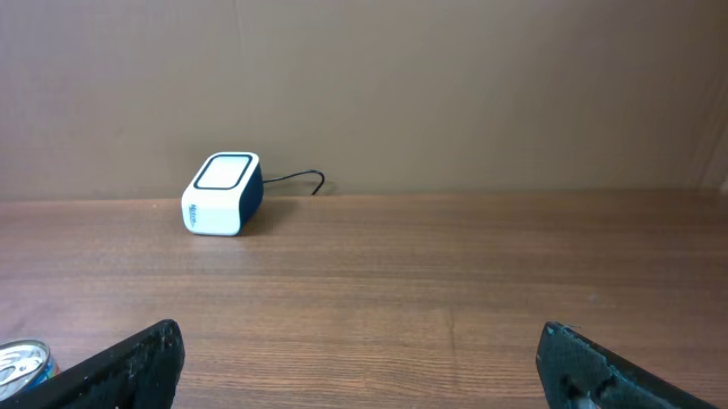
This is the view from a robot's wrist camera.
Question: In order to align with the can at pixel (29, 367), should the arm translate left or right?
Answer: left

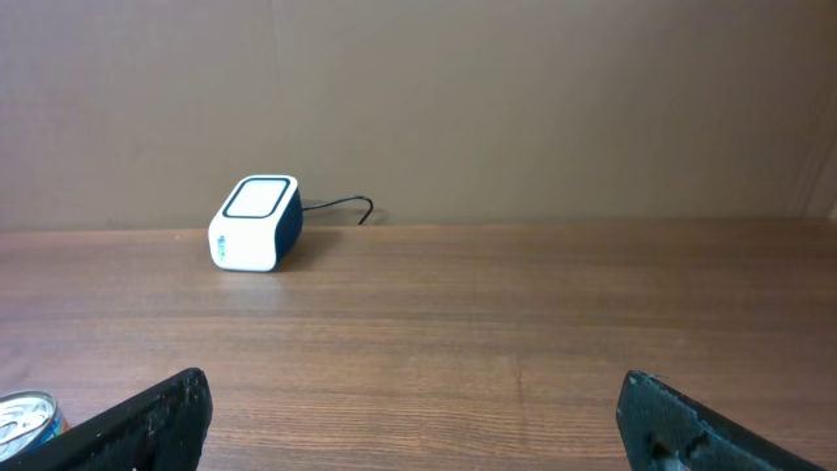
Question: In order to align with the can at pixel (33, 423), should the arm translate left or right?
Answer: left

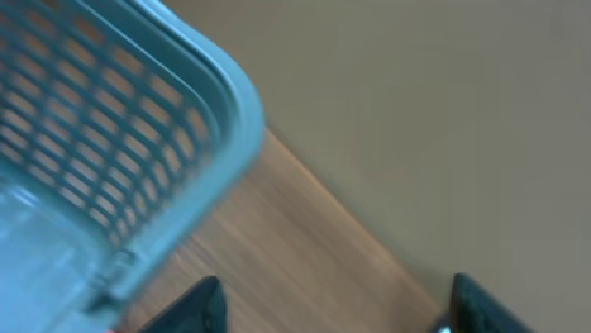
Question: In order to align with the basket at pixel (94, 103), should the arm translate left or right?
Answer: left

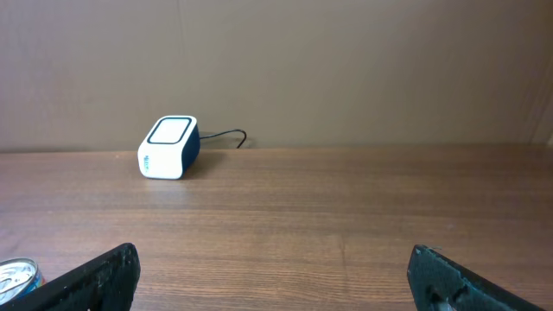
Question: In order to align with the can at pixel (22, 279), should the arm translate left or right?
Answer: left

